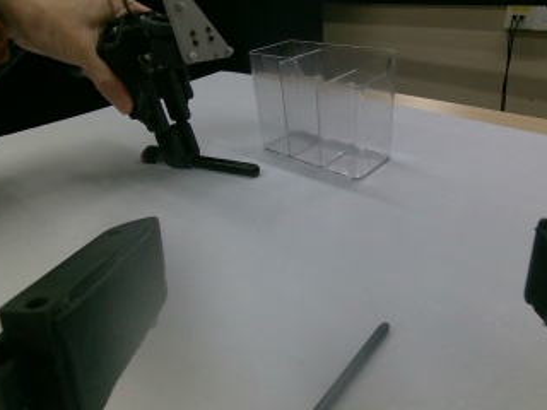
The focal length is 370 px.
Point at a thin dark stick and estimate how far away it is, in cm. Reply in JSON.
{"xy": [373, 344], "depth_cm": 19.2}
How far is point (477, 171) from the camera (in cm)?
33.0
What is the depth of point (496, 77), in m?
1.37
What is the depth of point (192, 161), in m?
0.37
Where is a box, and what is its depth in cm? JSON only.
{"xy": [322, 82], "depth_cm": 30.3}
